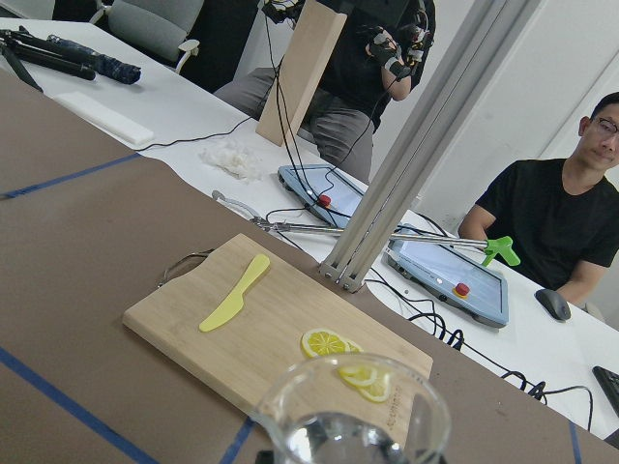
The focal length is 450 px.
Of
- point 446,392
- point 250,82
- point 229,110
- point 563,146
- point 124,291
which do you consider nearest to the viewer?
point 124,291

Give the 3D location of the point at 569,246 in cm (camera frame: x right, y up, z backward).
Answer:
(88.5, -5.7, -152.9)

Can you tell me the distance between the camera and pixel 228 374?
0.456 m

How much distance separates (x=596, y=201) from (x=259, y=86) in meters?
1.204

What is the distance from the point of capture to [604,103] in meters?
1.447

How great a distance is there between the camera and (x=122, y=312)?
0.484 meters

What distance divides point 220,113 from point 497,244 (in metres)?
0.867

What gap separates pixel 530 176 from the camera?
5.155 ft

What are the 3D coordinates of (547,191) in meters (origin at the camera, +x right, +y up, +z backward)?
(0.821, 0.134, -1.546)

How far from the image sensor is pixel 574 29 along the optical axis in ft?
6.723

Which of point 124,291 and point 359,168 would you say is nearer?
point 124,291

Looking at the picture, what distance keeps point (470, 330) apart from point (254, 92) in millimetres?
1023

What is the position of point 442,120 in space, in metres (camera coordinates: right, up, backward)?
(0.161, 0.135, -0.547)

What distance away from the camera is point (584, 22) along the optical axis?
2.027 meters

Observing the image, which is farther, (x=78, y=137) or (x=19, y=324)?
(x=78, y=137)

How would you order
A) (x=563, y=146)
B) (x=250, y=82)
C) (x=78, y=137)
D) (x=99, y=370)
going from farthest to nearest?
(x=563, y=146)
(x=250, y=82)
(x=78, y=137)
(x=99, y=370)

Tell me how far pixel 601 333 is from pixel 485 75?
3.337 ft

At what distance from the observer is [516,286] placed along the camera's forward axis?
1.225m

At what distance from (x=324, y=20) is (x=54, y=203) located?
85.8 centimetres

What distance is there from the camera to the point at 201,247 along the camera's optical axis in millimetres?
628

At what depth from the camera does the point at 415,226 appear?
124.3 centimetres

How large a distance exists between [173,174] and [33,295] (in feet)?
1.110
